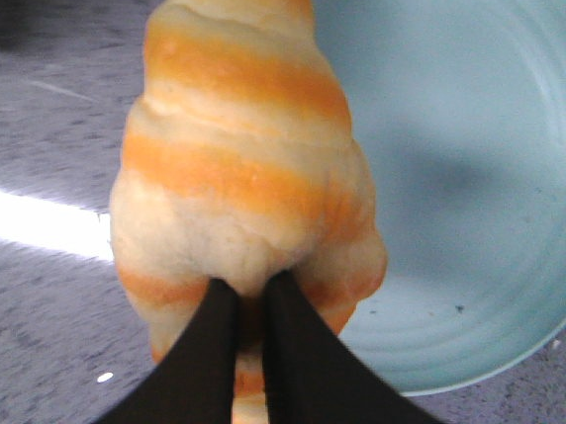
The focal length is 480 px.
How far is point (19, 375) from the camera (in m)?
0.222
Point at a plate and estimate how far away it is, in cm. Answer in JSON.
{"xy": [443, 42], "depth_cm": 22.6}
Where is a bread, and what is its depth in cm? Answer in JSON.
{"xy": [243, 182], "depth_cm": 10.1}
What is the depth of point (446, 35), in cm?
22.5
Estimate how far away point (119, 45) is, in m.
0.216
